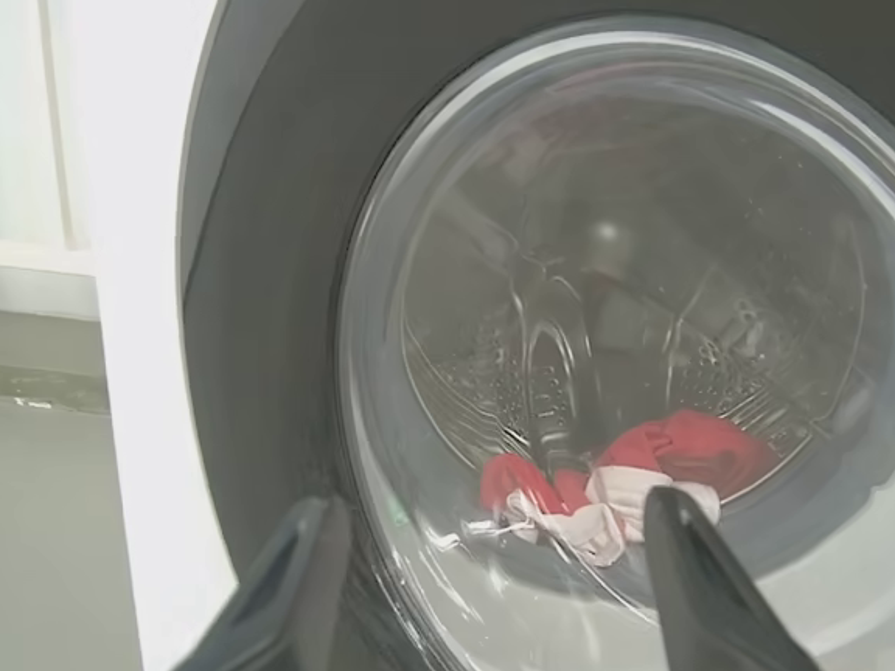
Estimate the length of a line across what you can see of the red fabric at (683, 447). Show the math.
Real size ≈ 9.8 cm
Endpoints: (627, 433), (768, 470)
Size in the image = √((768 - 627)² + (470 - 433)²) = 146 px
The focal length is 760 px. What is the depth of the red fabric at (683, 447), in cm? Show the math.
Distance from the camera = focal length · real size / size in the image = 760 · 9.8 / 146 = 51.0 cm
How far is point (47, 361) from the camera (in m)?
1.288
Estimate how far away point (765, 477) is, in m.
0.510
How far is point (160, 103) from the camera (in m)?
0.373
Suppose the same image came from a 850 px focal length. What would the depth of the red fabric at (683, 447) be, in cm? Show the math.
Distance from the camera = focal length · real size / size in the image = 850 · 9.8 / 146 = 57.1 cm
